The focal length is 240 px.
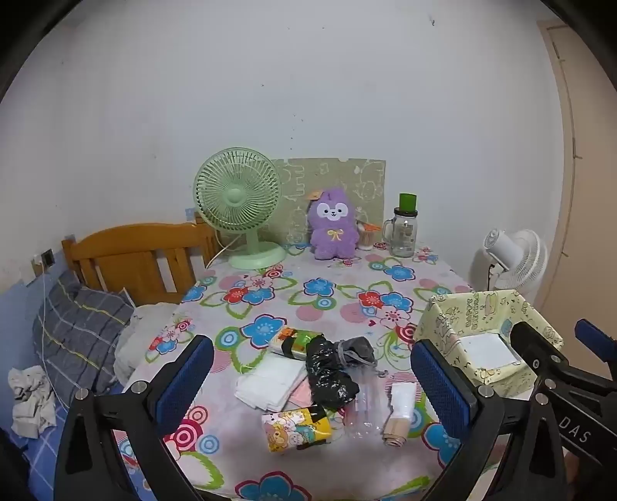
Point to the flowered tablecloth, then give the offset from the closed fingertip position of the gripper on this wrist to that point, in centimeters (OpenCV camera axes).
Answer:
[339,293], offset (6.3, 1.7, 37.9)

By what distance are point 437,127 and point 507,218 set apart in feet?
1.69

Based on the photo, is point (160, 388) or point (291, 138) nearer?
point (160, 388)

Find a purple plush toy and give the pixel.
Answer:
[334,224]

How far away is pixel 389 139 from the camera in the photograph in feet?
2.13

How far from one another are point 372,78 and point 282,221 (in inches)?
22.50

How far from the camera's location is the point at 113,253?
2.458 ft

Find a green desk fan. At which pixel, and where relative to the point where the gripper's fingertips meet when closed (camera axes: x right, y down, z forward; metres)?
(241,212), offset (-0.162, -0.167, 0.397)

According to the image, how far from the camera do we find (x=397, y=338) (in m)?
0.37

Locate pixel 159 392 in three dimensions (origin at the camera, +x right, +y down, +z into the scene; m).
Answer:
(-0.052, 0.042, 0.061)

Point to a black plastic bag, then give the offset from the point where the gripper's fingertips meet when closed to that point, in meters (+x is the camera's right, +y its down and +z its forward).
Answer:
(328, 376), offset (0.021, 0.096, 0.139)

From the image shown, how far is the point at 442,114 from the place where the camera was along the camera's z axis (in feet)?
1.95

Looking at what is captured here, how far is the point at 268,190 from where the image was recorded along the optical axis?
1.715 feet

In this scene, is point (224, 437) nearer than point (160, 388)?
No

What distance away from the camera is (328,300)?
1.607 ft

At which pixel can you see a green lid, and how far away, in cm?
(408, 203), 60.9 cm

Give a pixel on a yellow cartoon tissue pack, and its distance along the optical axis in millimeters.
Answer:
[296, 429], 216 millimeters

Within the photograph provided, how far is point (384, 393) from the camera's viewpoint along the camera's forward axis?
0.913ft

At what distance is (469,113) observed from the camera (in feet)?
1.91

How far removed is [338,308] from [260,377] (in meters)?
0.23

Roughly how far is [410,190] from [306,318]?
57.3cm

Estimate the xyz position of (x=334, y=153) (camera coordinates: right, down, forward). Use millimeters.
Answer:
(73, -360, 672)

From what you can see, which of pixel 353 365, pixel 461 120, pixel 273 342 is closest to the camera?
pixel 353 365
